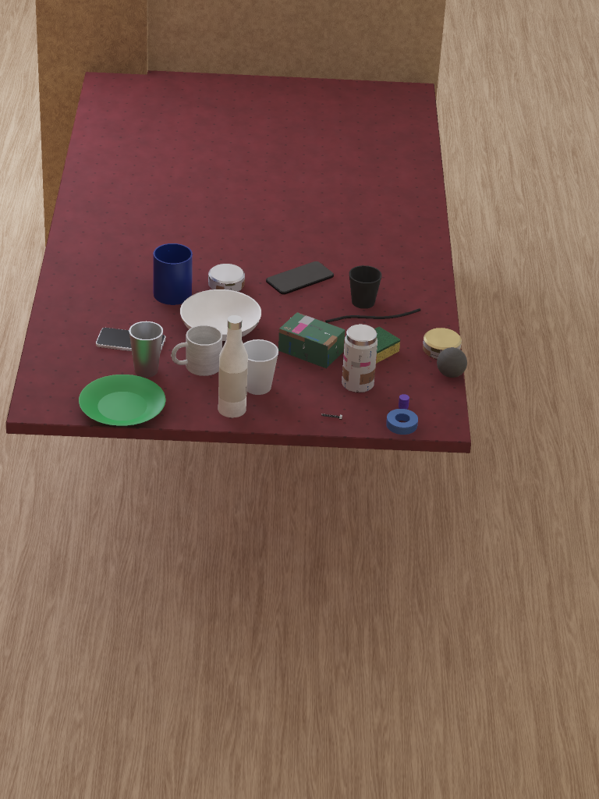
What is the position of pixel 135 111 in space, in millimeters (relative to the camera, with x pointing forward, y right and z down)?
(5072, -443, -775)

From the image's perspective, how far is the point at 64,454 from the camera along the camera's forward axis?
4.837 m

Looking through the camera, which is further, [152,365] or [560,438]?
[560,438]

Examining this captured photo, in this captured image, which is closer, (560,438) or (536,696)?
(536,696)

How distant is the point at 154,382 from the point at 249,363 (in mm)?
214

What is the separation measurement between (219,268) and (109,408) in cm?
56.2

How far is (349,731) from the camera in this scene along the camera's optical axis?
4.099m

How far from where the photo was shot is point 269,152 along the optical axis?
4.925 metres

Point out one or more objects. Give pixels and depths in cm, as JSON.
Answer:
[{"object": "cup", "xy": [364, 285], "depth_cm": 429.8}, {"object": "can", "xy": [440, 341], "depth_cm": 419.1}]

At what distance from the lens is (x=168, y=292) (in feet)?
14.119

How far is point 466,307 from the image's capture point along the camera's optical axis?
5480 mm

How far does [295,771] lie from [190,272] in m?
1.149

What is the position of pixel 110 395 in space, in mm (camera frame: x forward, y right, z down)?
(4022, -405, -8)

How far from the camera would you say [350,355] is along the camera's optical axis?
402.3cm

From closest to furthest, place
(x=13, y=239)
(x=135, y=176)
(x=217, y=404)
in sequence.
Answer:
(x=217, y=404), (x=135, y=176), (x=13, y=239)

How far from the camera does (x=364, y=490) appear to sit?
4.774m

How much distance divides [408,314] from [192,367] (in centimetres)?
55.1

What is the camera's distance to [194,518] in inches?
183.26
